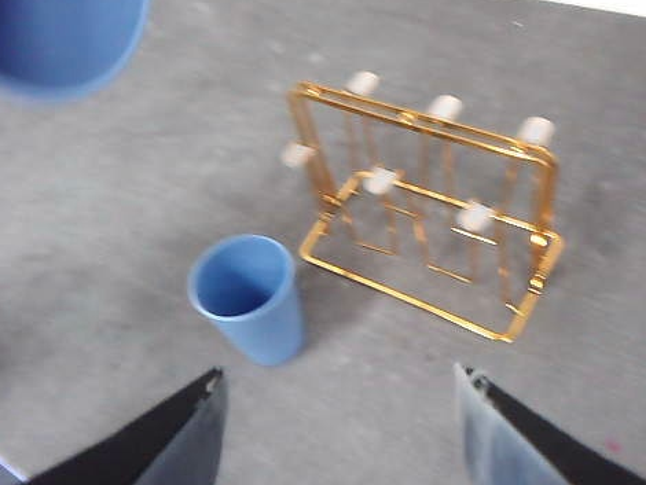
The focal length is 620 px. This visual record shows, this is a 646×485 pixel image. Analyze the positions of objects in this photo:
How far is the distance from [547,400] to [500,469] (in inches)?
16.72

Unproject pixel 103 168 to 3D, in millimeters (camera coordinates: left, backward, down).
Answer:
(265, -769, -89)

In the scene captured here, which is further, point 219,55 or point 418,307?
point 219,55

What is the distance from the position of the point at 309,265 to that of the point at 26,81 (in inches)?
16.74

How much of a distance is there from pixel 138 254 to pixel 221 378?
1.878 ft

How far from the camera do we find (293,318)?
522 millimetres

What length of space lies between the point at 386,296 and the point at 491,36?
1.302 ft

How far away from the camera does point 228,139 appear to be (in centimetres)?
76.0

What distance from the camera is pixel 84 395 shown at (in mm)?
582

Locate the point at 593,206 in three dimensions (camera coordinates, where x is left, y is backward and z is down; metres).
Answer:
(-0.263, -0.594, -0.035)

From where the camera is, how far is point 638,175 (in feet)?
1.987

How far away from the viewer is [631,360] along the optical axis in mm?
497

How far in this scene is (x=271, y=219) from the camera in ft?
2.197

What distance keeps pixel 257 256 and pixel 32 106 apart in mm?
524

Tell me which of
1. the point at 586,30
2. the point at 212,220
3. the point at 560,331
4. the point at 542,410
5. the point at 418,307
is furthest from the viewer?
the point at 586,30

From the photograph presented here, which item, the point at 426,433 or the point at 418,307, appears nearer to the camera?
the point at 426,433

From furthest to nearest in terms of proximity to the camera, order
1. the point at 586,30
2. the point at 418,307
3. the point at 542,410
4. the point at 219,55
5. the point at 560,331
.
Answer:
the point at 219,55, the point at 586,30, the point at 418,307, the point at 560,331, the point at 542,410

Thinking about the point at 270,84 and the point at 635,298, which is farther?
the point at 270,84

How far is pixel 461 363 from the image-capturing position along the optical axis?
526 millimetres

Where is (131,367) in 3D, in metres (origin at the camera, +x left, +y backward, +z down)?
(0.180, -0.590, 0.118)

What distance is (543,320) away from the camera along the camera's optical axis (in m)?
0.533

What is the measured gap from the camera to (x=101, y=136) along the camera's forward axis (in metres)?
0.807
